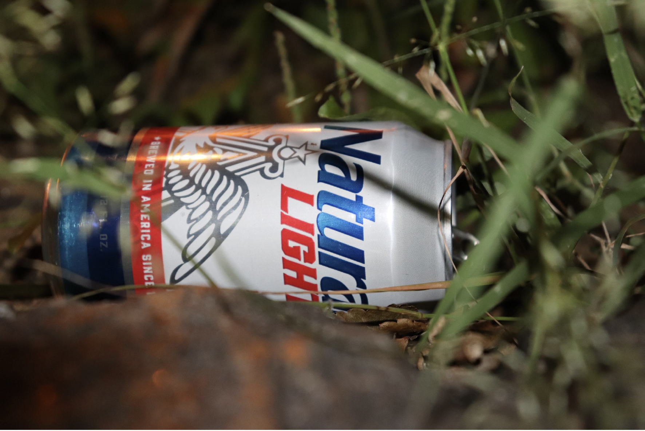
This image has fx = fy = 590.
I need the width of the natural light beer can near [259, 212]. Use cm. 5.4cm.
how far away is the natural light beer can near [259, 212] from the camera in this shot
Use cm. 18.6cm.
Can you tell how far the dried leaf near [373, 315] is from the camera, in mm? 183mm.
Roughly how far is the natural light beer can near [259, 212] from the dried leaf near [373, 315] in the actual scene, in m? 0.047m.
